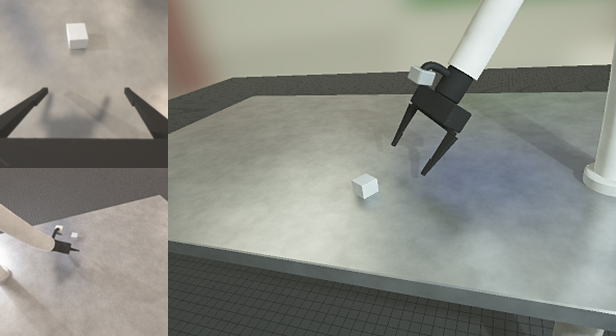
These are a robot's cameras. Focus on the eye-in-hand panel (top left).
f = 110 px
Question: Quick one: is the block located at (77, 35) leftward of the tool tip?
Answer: Yes

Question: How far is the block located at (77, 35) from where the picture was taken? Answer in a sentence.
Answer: Judging by eye, the block located at (77, 35) is 17.4 centimeters from the camera.

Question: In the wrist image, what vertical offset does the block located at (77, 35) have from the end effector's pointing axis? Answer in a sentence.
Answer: In the tool frame, the up-or-down offset from the tool line to the block located at (77, 35) is 7.3 centimeters up.

